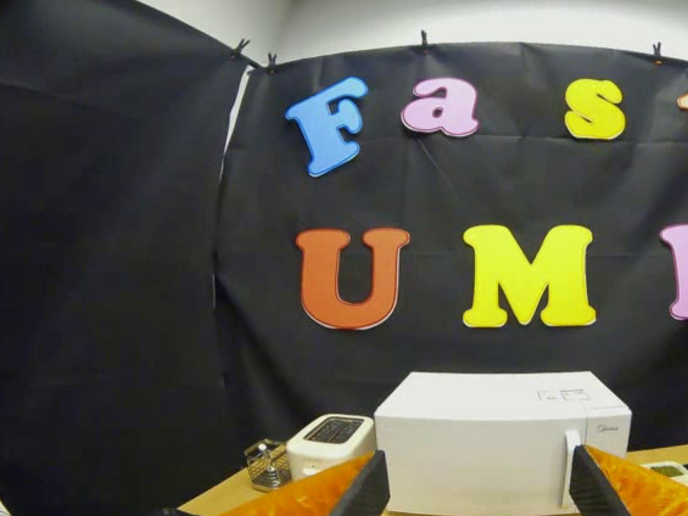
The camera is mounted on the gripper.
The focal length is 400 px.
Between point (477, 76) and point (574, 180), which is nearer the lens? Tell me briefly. For point (574, 180) versus point (477, 76), closer to the camera is point (574, 180).
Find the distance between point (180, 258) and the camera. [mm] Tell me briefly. Along the camera's viewing axis, point (180, 258) is 995 millimeters out.
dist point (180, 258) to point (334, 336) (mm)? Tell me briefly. Point (180, 258) and point (334, 336) sit about 481 millimeters from each other.
